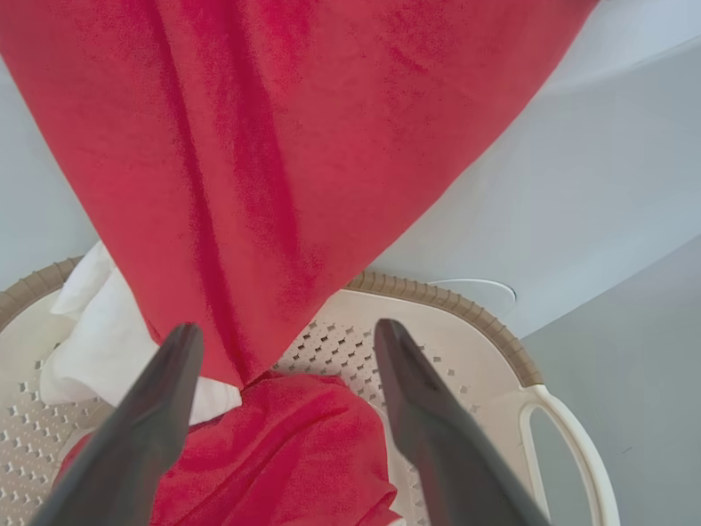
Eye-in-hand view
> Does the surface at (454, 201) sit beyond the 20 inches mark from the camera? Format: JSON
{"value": false}
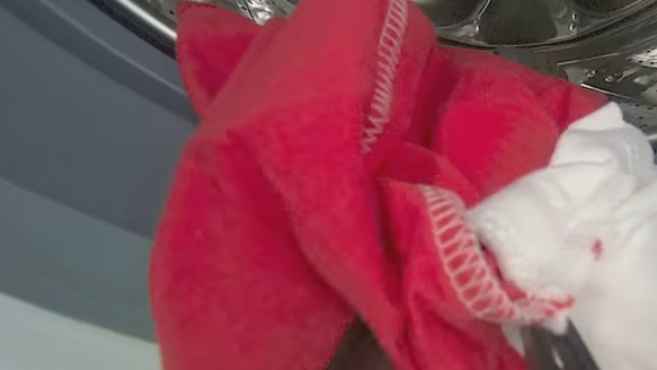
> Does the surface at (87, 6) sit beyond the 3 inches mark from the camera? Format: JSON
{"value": true}
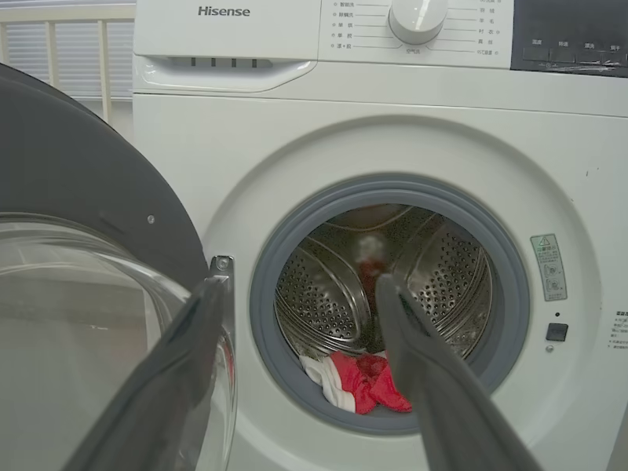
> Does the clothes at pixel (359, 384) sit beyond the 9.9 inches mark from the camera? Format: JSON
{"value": true}
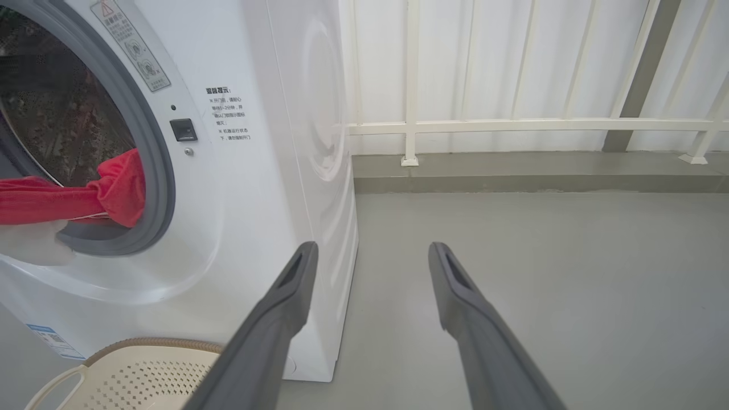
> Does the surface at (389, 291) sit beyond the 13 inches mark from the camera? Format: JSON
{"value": true}
